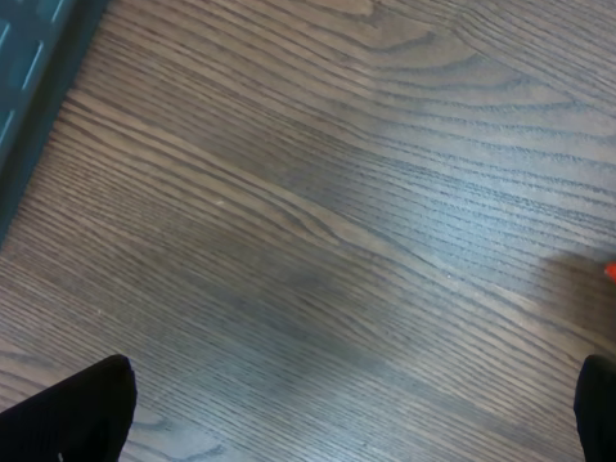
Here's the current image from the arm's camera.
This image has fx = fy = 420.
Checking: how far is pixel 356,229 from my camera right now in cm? 25.3
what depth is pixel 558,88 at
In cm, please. 23.6
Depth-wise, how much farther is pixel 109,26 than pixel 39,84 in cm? 3.7
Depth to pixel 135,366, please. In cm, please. 27.1
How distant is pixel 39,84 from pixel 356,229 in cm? 18.5
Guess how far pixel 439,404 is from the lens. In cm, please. 25.1
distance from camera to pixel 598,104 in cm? 23.4
